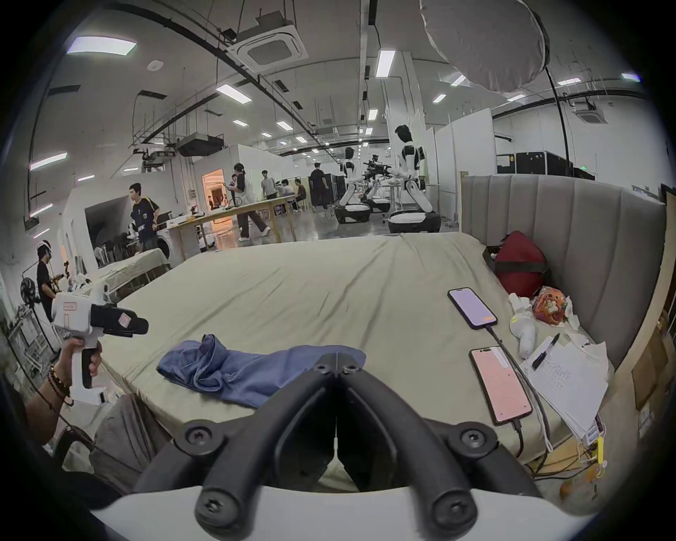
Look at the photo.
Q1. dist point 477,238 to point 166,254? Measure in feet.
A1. 11.6

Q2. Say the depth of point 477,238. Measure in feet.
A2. 2.8

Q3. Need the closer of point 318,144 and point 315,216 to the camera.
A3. point 315,216

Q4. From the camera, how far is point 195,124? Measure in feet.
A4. 15.3

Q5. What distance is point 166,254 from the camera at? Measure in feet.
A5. 7.4

